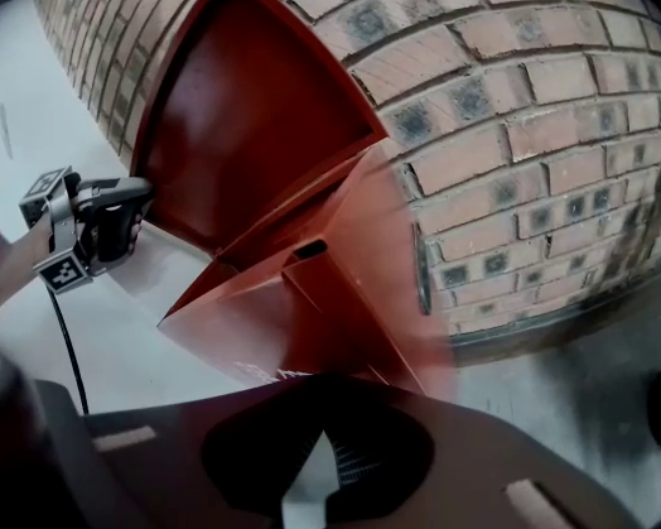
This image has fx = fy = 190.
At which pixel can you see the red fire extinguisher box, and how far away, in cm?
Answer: column 302, row 296, 5.8 centimetres
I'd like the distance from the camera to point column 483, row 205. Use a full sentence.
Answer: Point column 483, row 205 has a depth from the camera of 21.4 centimetres.
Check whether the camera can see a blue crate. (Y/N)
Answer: N
